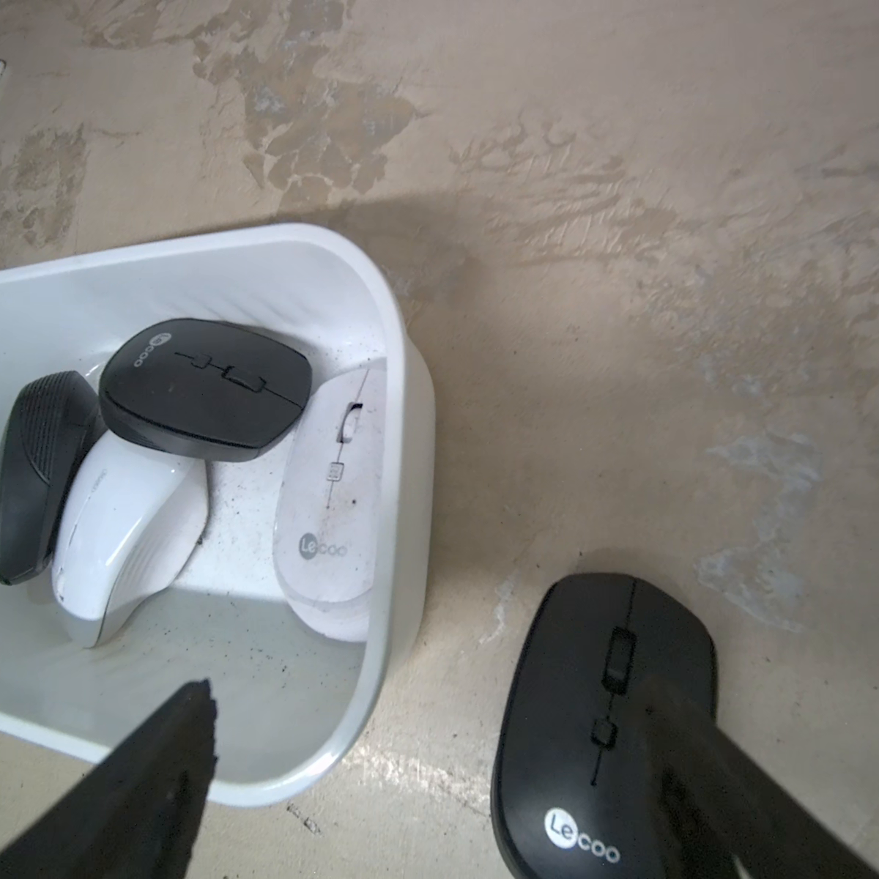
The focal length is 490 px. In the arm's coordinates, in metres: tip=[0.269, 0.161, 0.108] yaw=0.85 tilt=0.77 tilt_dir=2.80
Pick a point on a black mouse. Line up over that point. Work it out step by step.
Black mouse: pixel (202, 389)
Spot straight below the gripper: (517, 643)
Offset right in the image ~ -0.119 m
Offset up in the image ~ 0.092 m
Image right, in the arm's axes = (cos(yaw), sin(yaw)) = (cos(0.85), sin(0.85)) = (0.660, 0.751)
Image up, in the arm's axes = (-sin(yaw), cos(yaw)) = (-0.751, 0.660)
Move = offset right * image right + offset up * image up = -0.119 * (0.660, 0.751) + 0.092 * (-0.751, 0.660) = (-0.148, -0.029) m
Goal = tip + move = (0.269, 0.161) + (-0.148, -0.029) = (0.121, 0.132) m
Length of the move = sqrt((-0.148)**2 + (-0.029)**2) = 0.151 m
Lined up before the move (within 0.02 m)? 0.151 >= 0.02, so no
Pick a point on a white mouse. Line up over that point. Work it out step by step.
White mouse: pixel (138, 492)
Spot straight below the gripper: (517, 643)
Offset right in the image ~ -0.163 m
Offset up in the image ~ 0.055 m
Image right, in the arm's axes = (cos(yaw), sin(yaw)) = (cos(0.85), sin(0.85)) = (0.660, 0.751)
Image up, in the arm's axes = (-sin(yaw), cos(yaw)) = (-0.751, 0.660)
Move = offset right * image right + offset up * image up = -0.163 * (0.660, 0.751) + 0.055 * (-0.751, 0.660) = (-0.149, -0.086) m
Goal = tip + move = (0.269, 0.161) + (-0.149, -0.086) = (0.120, 0.075) m
Length of the move = sqrt((-0.149)**2 + (-0.086)**2) = 0.172 m
Lined up before the move (within 0.02 m)? 0.172 >= 0.02, so no
